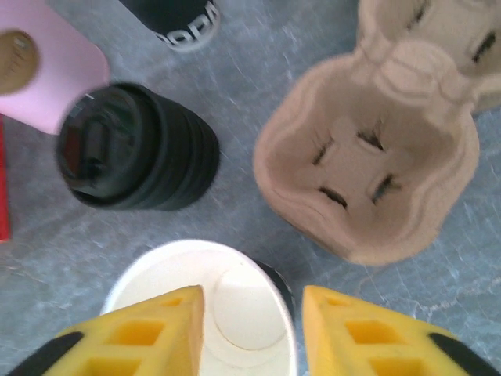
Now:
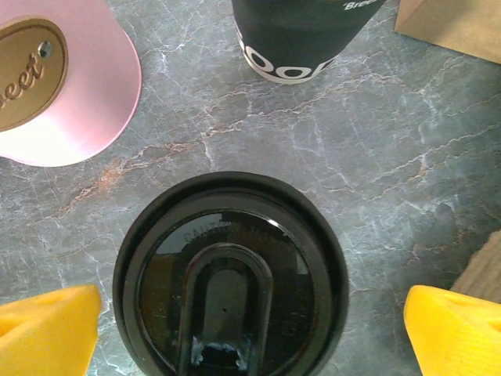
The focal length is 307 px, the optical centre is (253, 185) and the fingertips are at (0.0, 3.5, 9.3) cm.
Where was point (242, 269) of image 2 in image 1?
[100, 120]
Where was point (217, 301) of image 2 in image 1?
[91, 137]
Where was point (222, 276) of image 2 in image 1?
[92, 124]
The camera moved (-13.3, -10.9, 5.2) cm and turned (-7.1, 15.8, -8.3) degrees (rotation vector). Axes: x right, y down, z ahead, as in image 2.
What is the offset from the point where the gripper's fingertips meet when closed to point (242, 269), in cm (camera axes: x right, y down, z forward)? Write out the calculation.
Same point in image 1: (100, 120)
Lens distortion: small
With the camera's turn undone = (100, 120) rotated by (7.1, -15.8, 8.3) degrees = (-19, 26)
Disparity in x = -19 - 242 = -261 px
Pixels from centre = -19 - 253 = -272 px
Depth = (focal length * move right - pixels from centre * move ahead) / disparity = (307 * (-13.3) - (-272) * 5.2) / (-261) = (-4083.1 - (-1414.4)) / (-261) = -2668.7 / (-261) = 10.2 cm
Right of the camera = (x - centre x) * depth / focal length = (242 - 253) * 10.2 / 307 = -0.4 cm
Down from the camera = (y - centre y) * depth / focal length = (269 - 185) * 10.2 / 307 = 2.8 cm
Offset = (right, down, depth) - fingertips = (-0.4, 2.8, 10.2) - (0.0, 3.5, 9.3) = (-0.4, -0.7, 0.9) cm
Is that point where the fingertips would close? maybe
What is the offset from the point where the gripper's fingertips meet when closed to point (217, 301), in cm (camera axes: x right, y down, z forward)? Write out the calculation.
Same point in image 1: (91, 137)
Lens distortion: small
With the camera's turn undone = (91, 137) rotated by (7.1, -15.8, 8.3) degrees = (-34, 45)
Disparity in y = 45 - 301 = -256 px
Pixels from centre = 45 - 185 = -140 px
Depth = (focal length * move down - pixels from centre * move ahead) / disparity = (307 * (-10.9) - (-140) * 5.2) / (-256) = (-3346.3 - (-728)) / (-256) = -2618.3 / (-256) = 10.2 cm
Right of the camera = (x - centre x) * depth / focal length = (217 - 253) * 10.2 / 307 = -1.2 cm
Down from the camera = (y - centre y) * depth / focal length = (301 - 185) * 10.2 / 307 = 3.9 cm
Offset = (right, down, depth) - fingertips = (-1.2, 3.9, 10.2) - (0.0, 3.5, 9.3) = (-1.2, 0.4, 0.9) cm
Is that point where the fingertips would close? maybe
